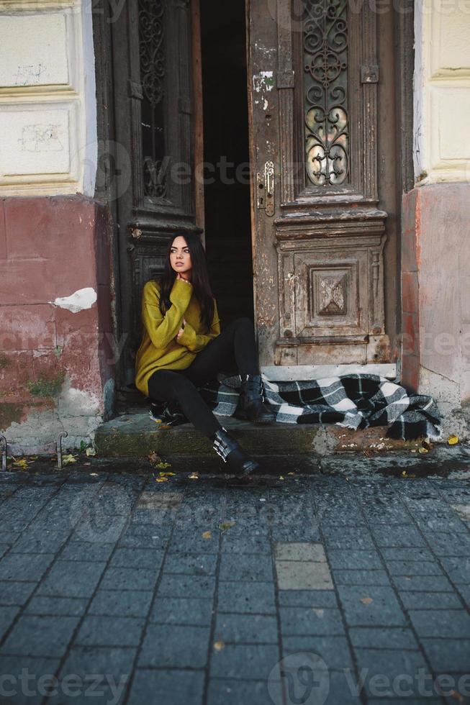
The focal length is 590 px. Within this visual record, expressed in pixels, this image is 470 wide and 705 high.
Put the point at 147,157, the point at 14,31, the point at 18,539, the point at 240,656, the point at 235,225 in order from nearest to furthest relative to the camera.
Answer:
the point at 240,656 < the point at 18,539 < the point at 14,31 < the point at 147,157 < the point at 235,225

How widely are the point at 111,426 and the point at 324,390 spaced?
1433mm

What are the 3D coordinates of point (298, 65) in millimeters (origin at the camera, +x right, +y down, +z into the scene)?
(443, -2006, 4098)

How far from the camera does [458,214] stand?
3670mm

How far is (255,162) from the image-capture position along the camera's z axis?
419 cm

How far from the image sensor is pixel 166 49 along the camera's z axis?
14.2ft

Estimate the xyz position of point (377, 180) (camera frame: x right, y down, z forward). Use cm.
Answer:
(100, -120, 410)

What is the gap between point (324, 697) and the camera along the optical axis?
5.43 feet

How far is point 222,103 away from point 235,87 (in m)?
0.30

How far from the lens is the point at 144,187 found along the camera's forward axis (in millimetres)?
4285

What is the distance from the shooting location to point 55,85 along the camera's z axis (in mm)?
3645

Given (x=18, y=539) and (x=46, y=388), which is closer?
(x=18, y=539)

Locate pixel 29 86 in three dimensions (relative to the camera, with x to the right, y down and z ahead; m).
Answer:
(-1.28, -1.65, 3.63)

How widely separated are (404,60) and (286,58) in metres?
0.80

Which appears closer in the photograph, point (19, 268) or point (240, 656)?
point (240, 656)

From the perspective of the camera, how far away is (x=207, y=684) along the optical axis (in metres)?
1.70

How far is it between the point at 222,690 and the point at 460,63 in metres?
3.65

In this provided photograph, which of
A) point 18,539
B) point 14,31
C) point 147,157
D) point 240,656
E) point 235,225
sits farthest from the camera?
point 235,225

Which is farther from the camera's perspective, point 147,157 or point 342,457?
point 147,157

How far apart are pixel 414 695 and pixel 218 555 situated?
100 cm

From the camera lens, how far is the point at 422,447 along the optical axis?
3.68 m

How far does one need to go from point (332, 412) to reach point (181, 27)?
3068 mm

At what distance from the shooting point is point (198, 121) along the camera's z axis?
15.0 ft
